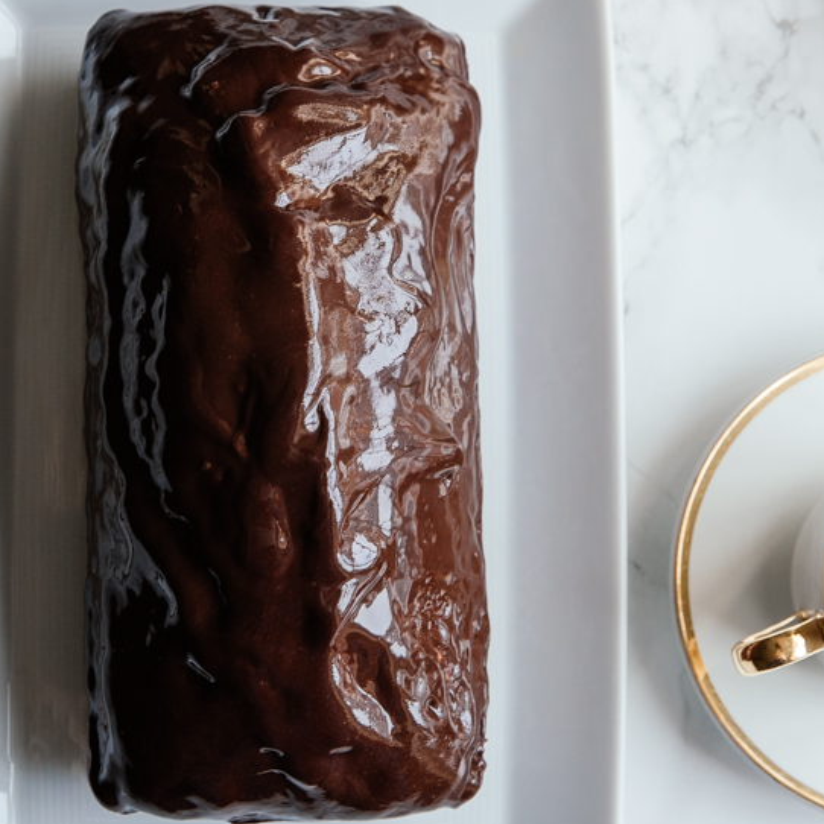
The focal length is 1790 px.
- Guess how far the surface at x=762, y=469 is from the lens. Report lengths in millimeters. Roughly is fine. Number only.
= 492
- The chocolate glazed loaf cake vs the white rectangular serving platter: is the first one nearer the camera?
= Yep
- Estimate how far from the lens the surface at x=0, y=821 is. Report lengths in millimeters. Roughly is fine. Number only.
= 479
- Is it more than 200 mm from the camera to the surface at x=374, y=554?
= Yep
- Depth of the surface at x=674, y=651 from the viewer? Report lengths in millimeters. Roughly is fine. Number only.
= 503
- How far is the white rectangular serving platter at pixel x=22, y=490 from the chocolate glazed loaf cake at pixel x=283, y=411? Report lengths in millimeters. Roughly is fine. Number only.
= 106
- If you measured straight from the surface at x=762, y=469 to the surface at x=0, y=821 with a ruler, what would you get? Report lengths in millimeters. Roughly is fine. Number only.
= 227
